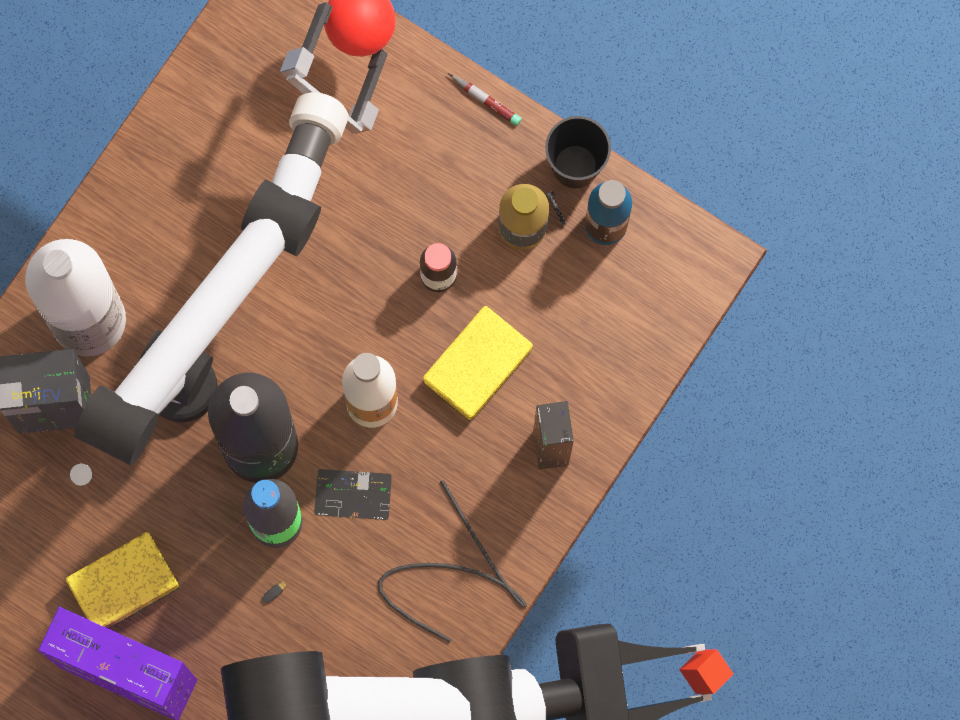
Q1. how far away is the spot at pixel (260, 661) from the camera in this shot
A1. 10.9 feet

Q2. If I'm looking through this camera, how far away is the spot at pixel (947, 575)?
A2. 14.8 feet

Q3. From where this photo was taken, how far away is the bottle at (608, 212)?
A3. 12.6 feet

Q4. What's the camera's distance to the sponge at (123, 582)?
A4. 12.6 feet

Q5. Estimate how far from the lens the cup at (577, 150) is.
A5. 13.0 feet

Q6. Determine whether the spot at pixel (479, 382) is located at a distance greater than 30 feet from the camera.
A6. No

